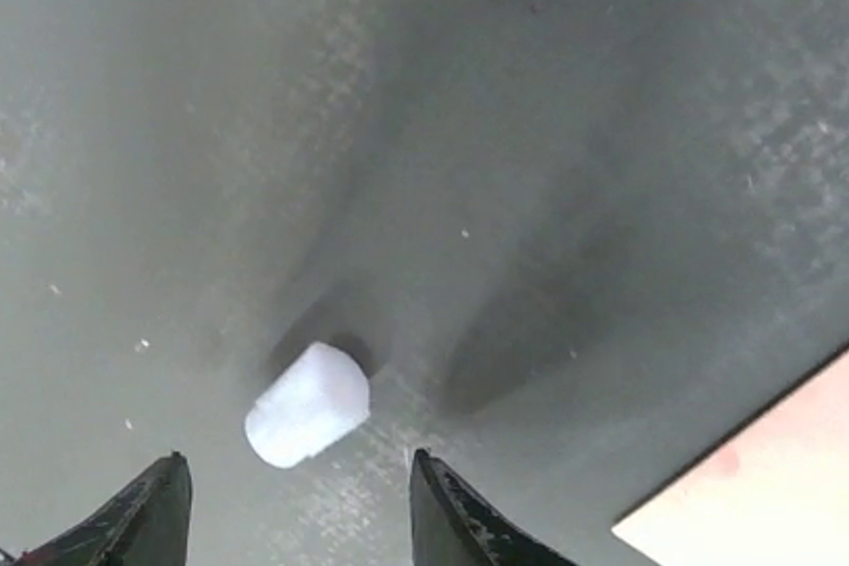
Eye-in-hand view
Question: How much reach is still needed along the approach axis to get level with the small white cap (millimeters)?
Answer: ~7 millimetres.

Question: How far do the fingertips need to slide left or right to match up with the small white cap (millimeters)?
Answer: Right: 3 millimetres.

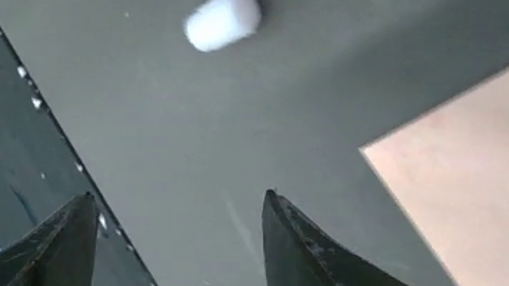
Question: How much reach is still needed along the approach axis to get level with the small white cap (millimeters)?
Answer: ~63 millimetres.

Question: How far do the fingertips need to slide left or right to match up with the small white cap (millimeters)?
Answer: Right: 15 millimetres.

